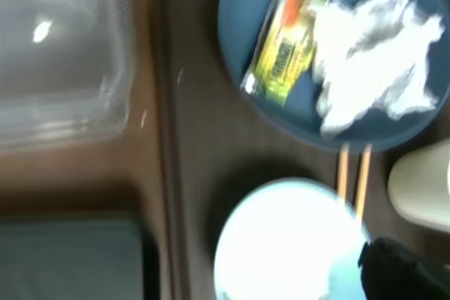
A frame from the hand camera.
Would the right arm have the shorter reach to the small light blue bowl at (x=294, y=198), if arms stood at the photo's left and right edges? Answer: yes
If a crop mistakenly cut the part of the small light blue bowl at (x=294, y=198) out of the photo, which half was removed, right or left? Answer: right
